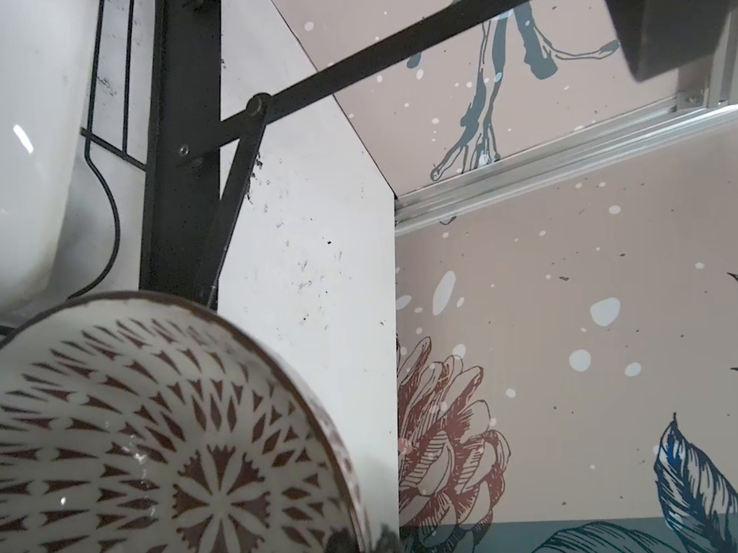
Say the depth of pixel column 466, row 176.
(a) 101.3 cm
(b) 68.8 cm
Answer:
b
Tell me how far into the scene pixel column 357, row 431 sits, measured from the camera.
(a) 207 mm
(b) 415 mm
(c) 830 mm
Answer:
b
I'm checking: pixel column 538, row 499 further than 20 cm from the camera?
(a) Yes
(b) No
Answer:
a
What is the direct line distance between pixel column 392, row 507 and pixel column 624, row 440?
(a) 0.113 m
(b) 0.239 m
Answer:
b
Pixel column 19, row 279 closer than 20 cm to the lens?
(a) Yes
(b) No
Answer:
a
